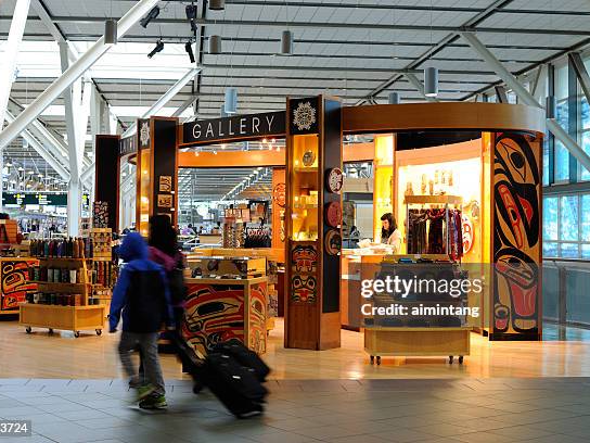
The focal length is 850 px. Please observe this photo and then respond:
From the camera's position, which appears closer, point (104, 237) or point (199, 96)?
point (104, 237)

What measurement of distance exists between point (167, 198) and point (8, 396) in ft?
24.8

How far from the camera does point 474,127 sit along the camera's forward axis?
978 centimetres

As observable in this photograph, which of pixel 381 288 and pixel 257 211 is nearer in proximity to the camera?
pixel 381 288

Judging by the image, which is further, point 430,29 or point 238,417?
point 430,29

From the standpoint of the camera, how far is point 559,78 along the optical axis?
21.1 m

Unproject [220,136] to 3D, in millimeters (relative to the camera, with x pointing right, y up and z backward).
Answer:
(-989, 1133, -11305)

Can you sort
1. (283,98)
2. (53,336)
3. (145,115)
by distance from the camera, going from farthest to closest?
(283,98) → (145,115) → (53,336)

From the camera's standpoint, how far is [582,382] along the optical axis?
7347 millimetres

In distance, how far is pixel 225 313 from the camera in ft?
27.3

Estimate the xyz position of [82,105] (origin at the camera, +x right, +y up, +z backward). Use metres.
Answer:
(-5.10, 2.78, -20.41)

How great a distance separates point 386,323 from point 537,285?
300 cm

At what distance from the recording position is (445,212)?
1055 centimetres

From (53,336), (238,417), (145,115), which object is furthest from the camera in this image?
(145,115)

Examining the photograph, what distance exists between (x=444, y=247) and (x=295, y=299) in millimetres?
2146

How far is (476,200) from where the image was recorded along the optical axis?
36.7ft

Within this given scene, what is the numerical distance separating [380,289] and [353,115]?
2.33 metres

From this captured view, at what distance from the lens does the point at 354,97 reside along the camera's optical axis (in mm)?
25514

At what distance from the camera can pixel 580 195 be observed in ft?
67.0

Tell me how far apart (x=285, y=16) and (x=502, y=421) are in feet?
40.3

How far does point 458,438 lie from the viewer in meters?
5.27

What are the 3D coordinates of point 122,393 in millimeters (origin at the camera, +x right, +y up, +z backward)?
(-1332, -1324, -6537)

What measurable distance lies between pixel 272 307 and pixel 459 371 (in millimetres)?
2938
